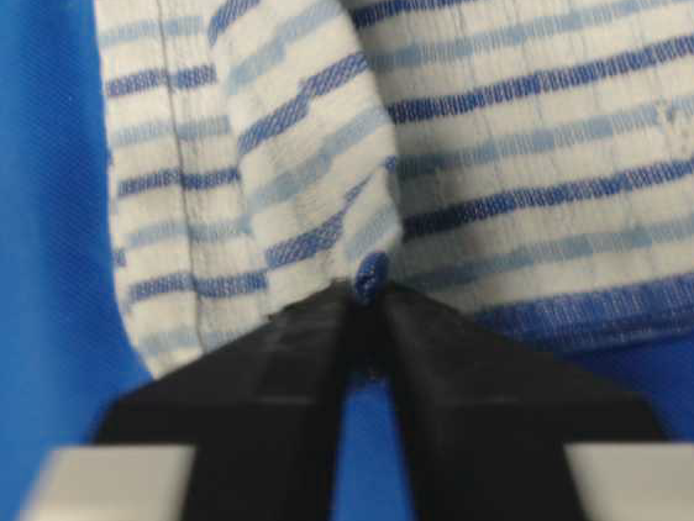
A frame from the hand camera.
Camera distance of pixel (19, 509)?
Options: 21 mm | 41 mm | 11 mm | 78 mm
=> 78 mm
Compared with pixel (616, 326), is pixel (35, 77) farther from the camera?
Options: No | Yes
=> Yes
Estimate the distance from the camera to pixel (484, 104).
Options: 487 mm | 308 mm | 195 mm | 123 mm
=> 195 mm
Report the depth value at pixel (459, 77).
Options: 197 mm | 94 mm
=> 197 mm
Taking depth into account, what's the distance between pixel (35, 77) and pixel (484, 104)?
Options: 122 mm | 252 mm | 85 mm | 176 mm
=> 122 mm
